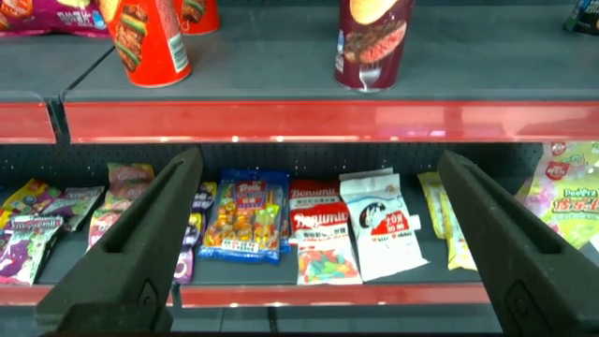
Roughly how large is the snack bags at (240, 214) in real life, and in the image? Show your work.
Actual size ≈ 16.5 cm
Opposite edges: (211, 212), (286, 218)
Size in pixels = sqrt((286 - 211)^2 + (218 - 212)^2) = 75 px
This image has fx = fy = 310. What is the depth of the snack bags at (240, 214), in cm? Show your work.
Depth = focal length * actual size / size in pixels = 310 * 16.5 / 75 = 68.2 cm
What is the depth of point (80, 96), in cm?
30.6
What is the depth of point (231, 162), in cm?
75.1
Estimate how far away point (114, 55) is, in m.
0.379
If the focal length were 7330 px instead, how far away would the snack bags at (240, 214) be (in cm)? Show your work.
Depth = focal length * actual size / size in pixels = 7330 * 16.5 / 75 = 1612.6 cm
